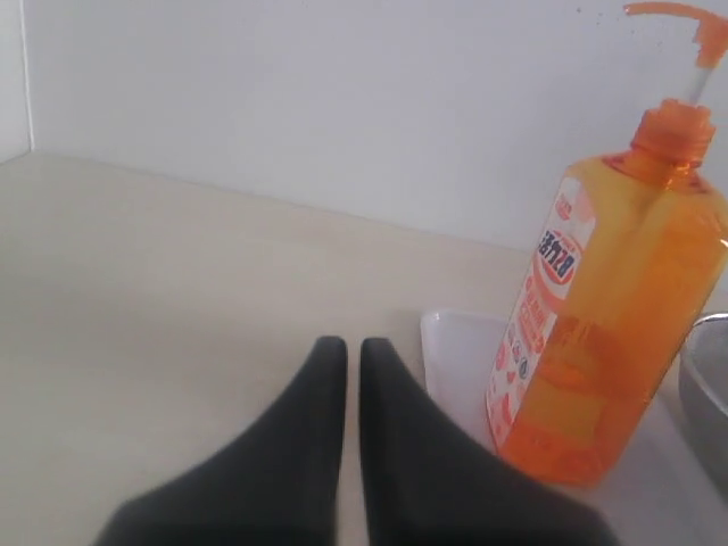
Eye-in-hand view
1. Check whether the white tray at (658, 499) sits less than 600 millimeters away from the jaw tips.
Yes.
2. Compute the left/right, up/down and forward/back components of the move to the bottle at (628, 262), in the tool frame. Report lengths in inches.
Right by 5.2 inches / down by 1.3 inches / forward by 6.3 inches.
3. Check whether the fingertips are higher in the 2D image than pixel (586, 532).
Yes.
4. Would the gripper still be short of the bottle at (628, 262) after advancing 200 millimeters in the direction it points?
No.
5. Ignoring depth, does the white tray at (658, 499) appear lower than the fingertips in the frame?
Yes.
